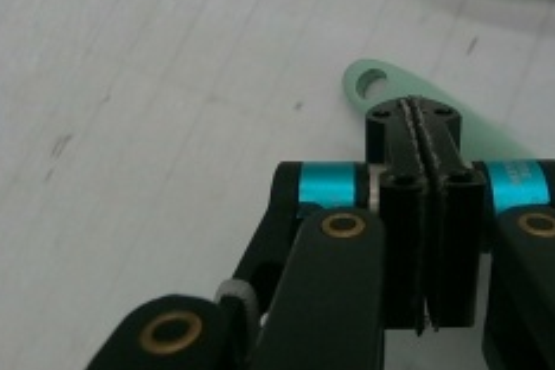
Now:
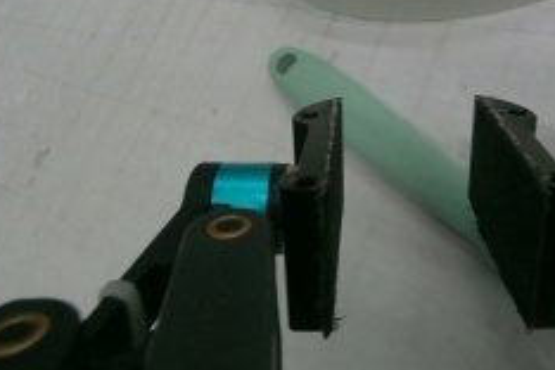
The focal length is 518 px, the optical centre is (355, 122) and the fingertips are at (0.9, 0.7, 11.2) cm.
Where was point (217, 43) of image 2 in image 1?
[296, 13]
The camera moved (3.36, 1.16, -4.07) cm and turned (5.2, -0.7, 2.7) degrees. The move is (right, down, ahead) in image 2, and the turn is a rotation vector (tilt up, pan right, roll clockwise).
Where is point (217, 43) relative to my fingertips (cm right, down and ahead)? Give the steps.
Match in image 1: (296, 13)
Lens distortion: small
Corrected for the turn = (296, 13) rotated by (-5.2, 0.7, -2.7) degrees = (299, 64)
Parallax in x = 299 - 217 = 82 px
Pixels from centre = 299 - 355 = -56 px
Depth = (focal length * move right - pixels from centre * move ahead) / parallax = (518 * 3.36 - (-56) * (-4.07)) / 82 = (1740.48 - 227.92) / 82 = 1512.56 / 82 = 18.4 cm
Right of the camera = (x - centre x) * depth / focal length = (217 - 355) * 18.4 / 518 = -4.9 cm
Down from the camera = (y - centre y) * depth / focal length = (43 - 122) * 18.4 / 518 = -2.8 cm
Offset = (right, down, depth) - fingertips = (-4.9, -2.8, 18.4) - (0.9, 0.7, 11.2) = (-5.8, -3.5, 7.2) cm
Is that point where the fingertips would close? no
